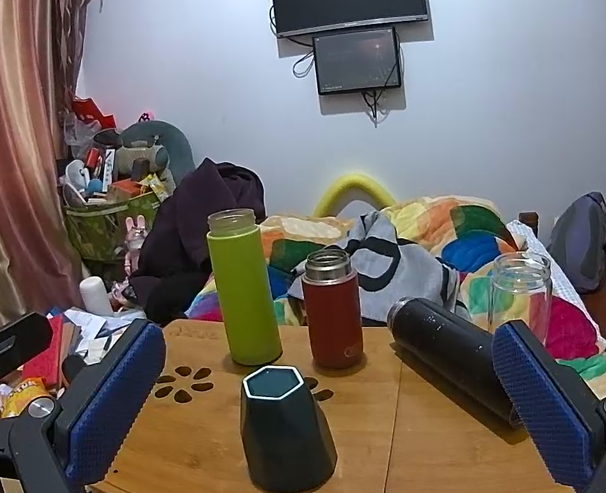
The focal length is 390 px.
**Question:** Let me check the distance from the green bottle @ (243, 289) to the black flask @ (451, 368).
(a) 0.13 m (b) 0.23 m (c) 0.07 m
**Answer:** b

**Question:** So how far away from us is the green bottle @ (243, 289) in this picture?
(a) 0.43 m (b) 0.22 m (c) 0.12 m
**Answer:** a

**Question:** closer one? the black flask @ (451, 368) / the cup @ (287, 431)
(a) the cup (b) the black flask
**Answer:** a

